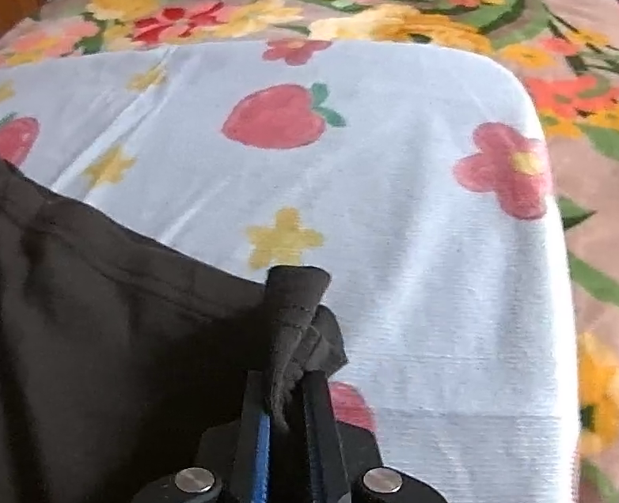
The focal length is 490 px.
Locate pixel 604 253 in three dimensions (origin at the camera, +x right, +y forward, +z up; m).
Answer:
(0.311, 0.447, -0.001)

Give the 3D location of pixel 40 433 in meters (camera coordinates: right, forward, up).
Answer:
(-0.075, 0.116, -0.052)

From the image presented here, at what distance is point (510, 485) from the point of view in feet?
0.339

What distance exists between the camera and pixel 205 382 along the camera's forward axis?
0.129 metres

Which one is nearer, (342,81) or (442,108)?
(442,108)

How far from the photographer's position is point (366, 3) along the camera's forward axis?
870 mm

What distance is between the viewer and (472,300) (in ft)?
0.459

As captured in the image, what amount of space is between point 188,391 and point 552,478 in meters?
0.100

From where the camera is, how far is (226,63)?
9.43 inches

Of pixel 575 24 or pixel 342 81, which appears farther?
pixel 575 24

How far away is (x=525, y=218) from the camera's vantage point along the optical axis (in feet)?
0.511

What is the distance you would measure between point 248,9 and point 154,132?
82.6 cm

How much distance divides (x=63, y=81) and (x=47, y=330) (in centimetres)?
19.0

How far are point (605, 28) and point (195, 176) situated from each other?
0.963m

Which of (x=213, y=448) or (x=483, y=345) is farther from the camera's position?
(x=483, y=345)

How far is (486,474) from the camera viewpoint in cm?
10.6

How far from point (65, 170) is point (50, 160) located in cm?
1.6

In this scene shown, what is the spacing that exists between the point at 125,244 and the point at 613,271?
463mm

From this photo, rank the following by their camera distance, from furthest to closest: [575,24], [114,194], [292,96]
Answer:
[575,24], [292,96], [114,194]

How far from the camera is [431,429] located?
0.117 metres

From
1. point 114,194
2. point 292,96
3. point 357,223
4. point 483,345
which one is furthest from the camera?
point 292,96

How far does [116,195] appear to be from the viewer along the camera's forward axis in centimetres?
18.7

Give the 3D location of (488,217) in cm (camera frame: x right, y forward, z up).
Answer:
(6.1, 15.8, 1.1)
